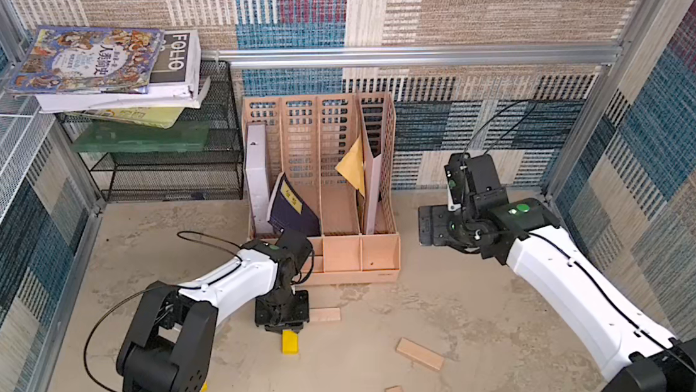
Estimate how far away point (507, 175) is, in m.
1.245
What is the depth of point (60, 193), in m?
1.119
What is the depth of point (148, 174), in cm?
120.3
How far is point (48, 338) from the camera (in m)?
1.039
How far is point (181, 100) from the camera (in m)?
0.824
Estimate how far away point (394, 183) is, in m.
1.267
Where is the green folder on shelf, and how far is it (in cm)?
(121, 137), 99.1 cm
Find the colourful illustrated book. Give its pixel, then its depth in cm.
(70, 65), 81.9 cm
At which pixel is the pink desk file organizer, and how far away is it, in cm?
(340, 162), 92.2 cm
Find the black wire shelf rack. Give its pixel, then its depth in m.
(218, 170), 1.029 m
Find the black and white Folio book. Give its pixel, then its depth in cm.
(177, 83), 81.0 cm
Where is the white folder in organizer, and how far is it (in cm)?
(257, 165), 99.3 cm
